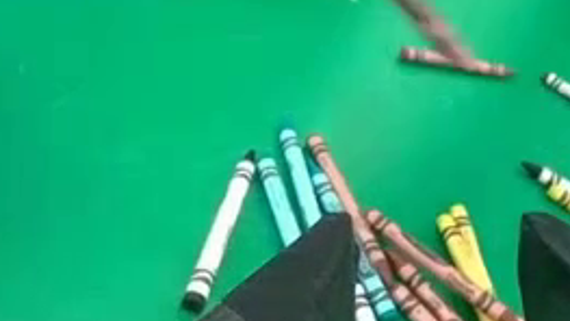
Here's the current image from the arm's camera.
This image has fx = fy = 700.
Find the distance between the spot at pixel column 79, row 233 and the camera. Give it in centimetres.
28.5
Can you tell how far the spot at pixel column 250, row 196 is from the camera? Give it in centimetres.
32.6
Calculate the distance from the spot at pixel column 436, row 139 to the spot at pixel column 79, row 233. Give it in centimetres.
20.8
